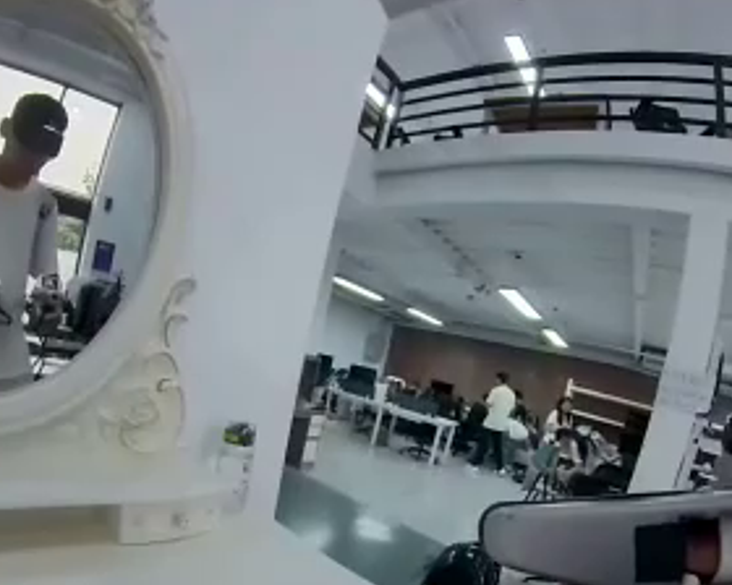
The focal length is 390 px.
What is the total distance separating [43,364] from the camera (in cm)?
48.5

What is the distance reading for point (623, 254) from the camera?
11.103 ft

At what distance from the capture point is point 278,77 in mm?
795

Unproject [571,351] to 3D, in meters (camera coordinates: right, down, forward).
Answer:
(2.954, 0.710, 5.301)

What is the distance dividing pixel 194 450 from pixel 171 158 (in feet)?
1.682

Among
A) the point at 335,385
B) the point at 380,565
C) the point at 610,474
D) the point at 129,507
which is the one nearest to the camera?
the point at 129,507

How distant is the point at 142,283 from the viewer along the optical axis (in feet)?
1.920

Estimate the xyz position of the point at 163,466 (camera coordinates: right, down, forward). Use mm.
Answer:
(-355, 280, 581)

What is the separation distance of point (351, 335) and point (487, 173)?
2869 mm

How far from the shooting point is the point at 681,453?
162.5 cm

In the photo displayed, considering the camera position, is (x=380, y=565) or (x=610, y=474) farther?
(x=610, y=474)

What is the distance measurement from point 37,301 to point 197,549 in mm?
454

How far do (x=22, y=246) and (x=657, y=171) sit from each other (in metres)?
2.761

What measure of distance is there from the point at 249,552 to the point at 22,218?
2.048 ft

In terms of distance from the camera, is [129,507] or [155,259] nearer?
[129,507]

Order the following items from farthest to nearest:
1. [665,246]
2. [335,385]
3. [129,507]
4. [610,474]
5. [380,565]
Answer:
1. [335,385]
2. [665,246]
3. [610,474]
4. [380,565]
5. [129,507]

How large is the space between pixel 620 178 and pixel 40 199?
8.746ft

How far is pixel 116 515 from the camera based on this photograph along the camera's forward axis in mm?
441

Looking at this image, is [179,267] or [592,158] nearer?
[179,267]

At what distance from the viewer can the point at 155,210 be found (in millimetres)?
623

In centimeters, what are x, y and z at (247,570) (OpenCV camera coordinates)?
(-18.1, 39.8, 46.0)

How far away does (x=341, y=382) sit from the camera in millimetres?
5032

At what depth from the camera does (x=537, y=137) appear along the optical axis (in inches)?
100.07
